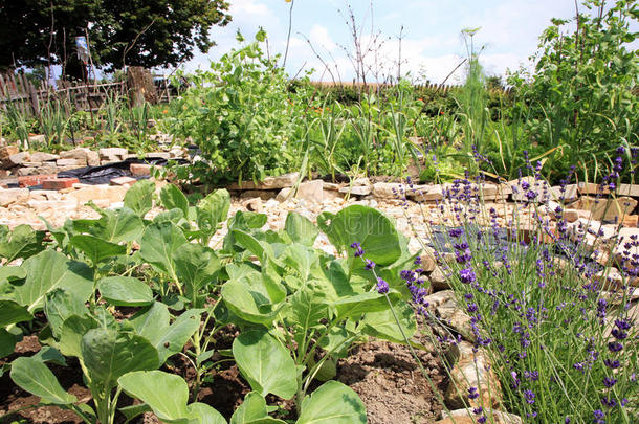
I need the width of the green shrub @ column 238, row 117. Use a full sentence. The width across the green shrub @ column 238, row 117 works out to 83 cm.
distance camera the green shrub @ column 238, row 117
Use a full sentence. The green shrub @ column 238, row 117 has a depth from the camera of 405 cm.
